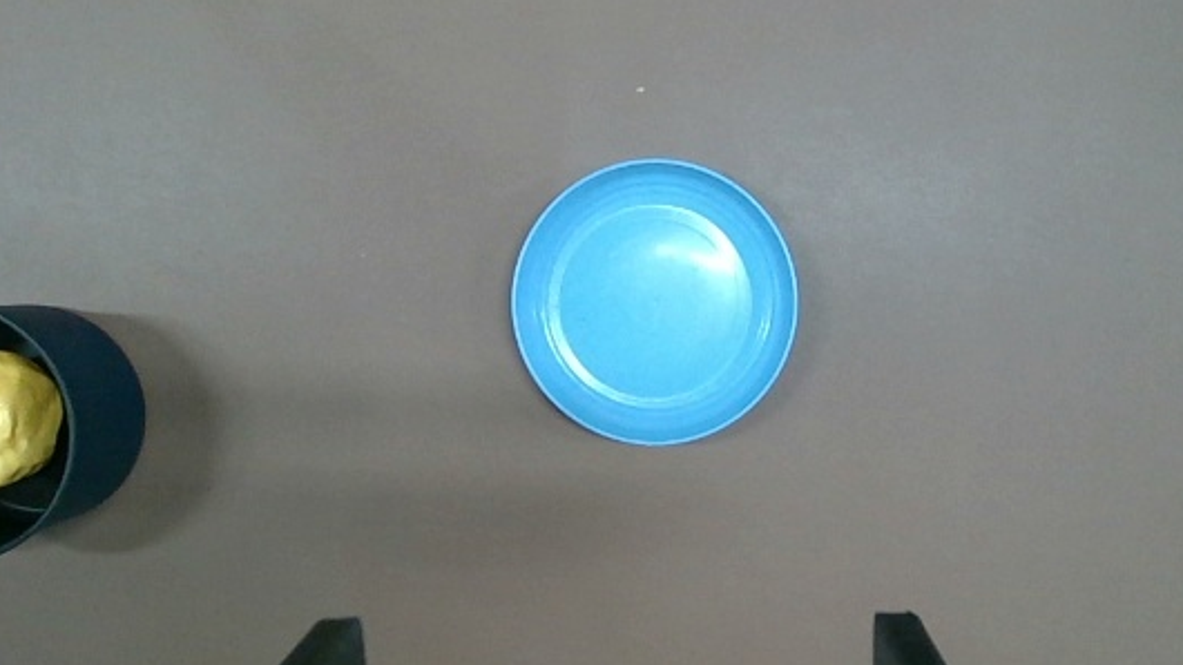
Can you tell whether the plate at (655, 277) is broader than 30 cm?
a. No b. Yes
a
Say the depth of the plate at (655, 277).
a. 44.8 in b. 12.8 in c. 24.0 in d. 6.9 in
c
